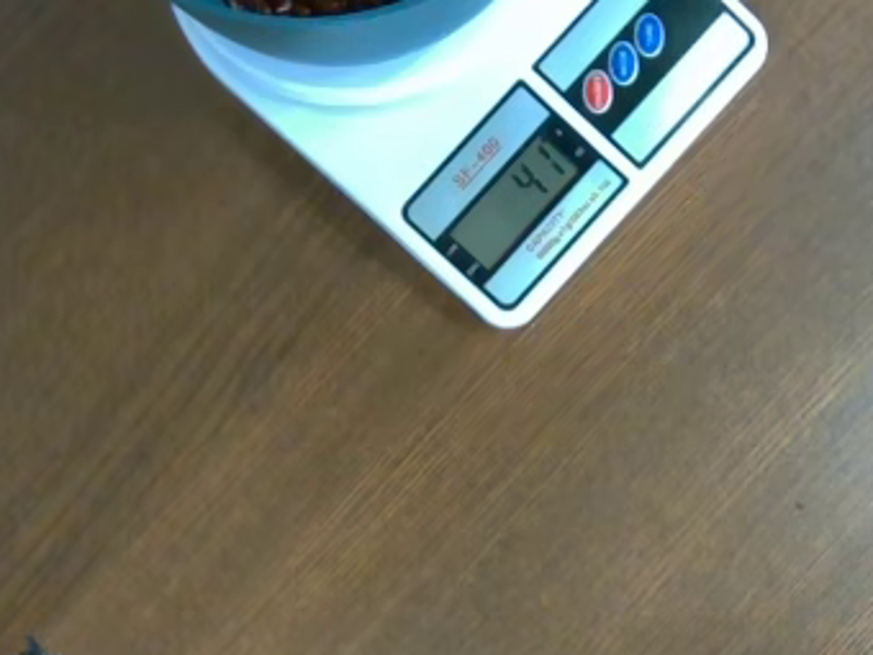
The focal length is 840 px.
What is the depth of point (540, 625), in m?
0.318
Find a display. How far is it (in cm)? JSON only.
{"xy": [543, 173], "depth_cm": 31.1}
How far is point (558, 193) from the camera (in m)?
0.311
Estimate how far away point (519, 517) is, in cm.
32.1
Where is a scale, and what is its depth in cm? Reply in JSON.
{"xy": [501, 137], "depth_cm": 30.9}
